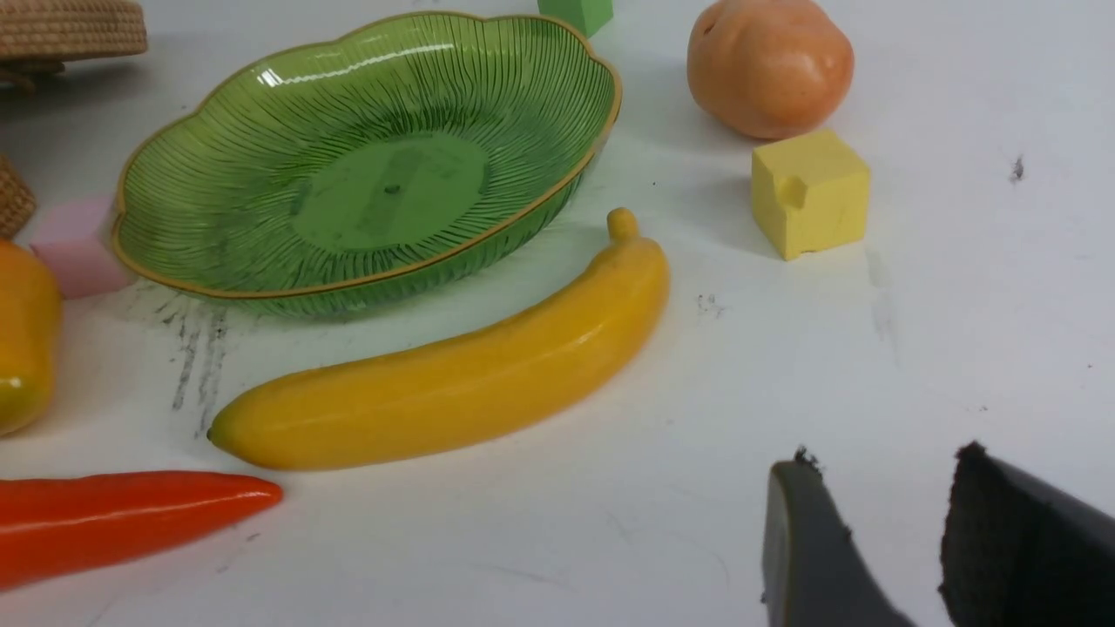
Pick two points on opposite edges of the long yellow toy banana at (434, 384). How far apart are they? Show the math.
True size ≈ 16.1 cm
Opposite edges: (269, 467), (668, 269)
Apparent size = √((668 − 269)² + (467 − 269)²) = 445 px
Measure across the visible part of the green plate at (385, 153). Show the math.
True size ≈ 23.7 cm
Opposite edges: (114, 245), (620, 88)
Apparent size = √((620 − 114)² + (245 − 88)²) = 530 px
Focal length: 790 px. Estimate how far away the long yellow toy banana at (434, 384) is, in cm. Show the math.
Distance from the camera = focal length × true size / apparent size = 790 × 16.1 / 445 = 28.6 cm
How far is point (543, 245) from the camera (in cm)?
36.3
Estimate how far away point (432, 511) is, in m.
0.269
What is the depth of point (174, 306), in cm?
37.8
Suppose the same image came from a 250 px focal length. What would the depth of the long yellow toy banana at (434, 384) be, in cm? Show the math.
Distance from the camera = focal length × true size / apparent size = 250 × 16.1 / 445 = 9.0 cm
